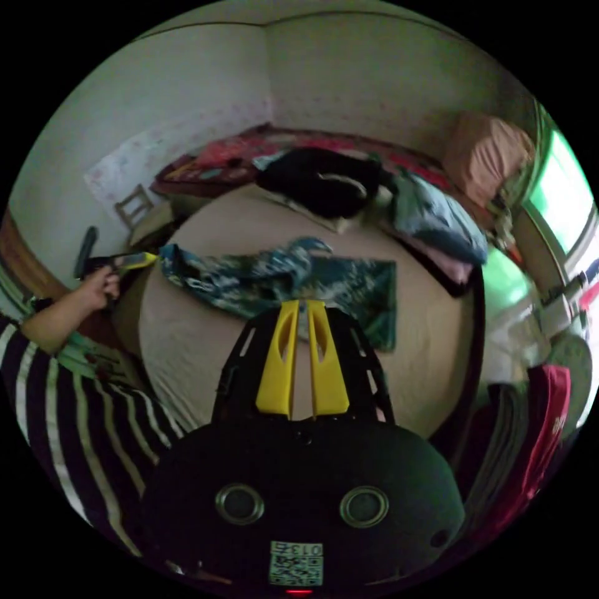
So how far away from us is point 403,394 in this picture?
Approx. 27.1 cm
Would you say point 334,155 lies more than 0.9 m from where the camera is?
No
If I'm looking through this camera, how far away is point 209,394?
Approx. 28.3 cm
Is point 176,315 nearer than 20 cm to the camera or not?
No
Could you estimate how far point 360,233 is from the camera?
Approx. 44.7 cm
